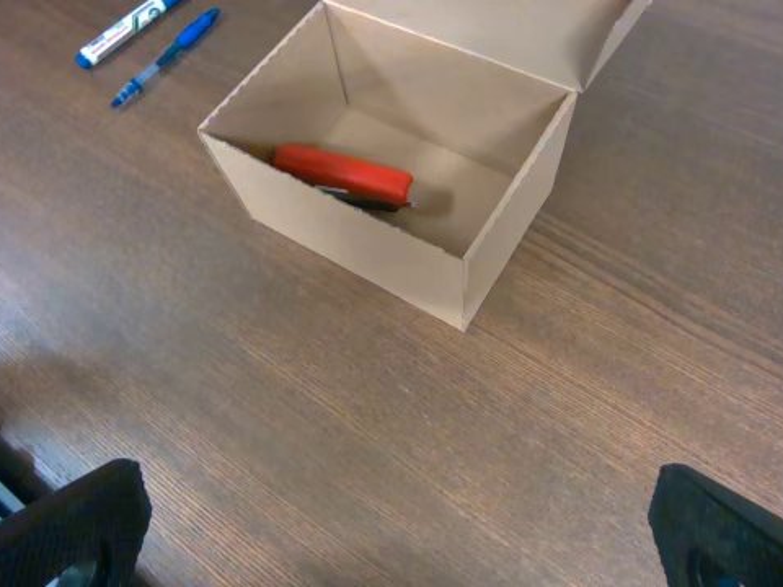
**Question:** Give the vertical distance between the gripper's pointing direction and the tan flap lid in the hand-mounted camera view.
**Answer:** 8cm up

**Question:** Compared with the jaws, is the tan flap lid on the left or the right?
**Answer:** Right

**Question:** How deep is the tan flap lid relative to the fingertips, in the gripper's pointing direction?
**Answer:** 31cm

